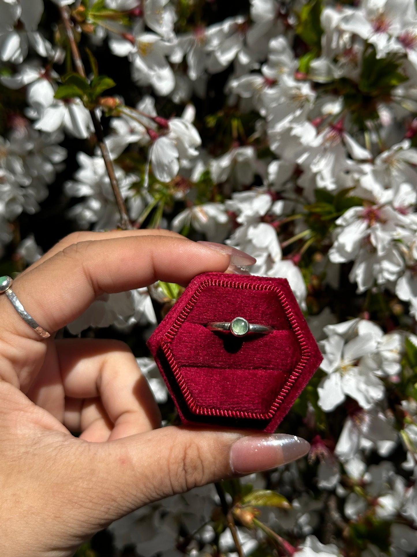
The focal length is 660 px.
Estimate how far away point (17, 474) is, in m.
0.205
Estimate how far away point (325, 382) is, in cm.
27.1
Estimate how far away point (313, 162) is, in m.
0.285
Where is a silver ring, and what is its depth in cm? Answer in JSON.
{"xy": [239, 327], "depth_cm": 20.1}
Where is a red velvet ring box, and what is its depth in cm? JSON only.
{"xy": [233, 360], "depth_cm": 21.0}
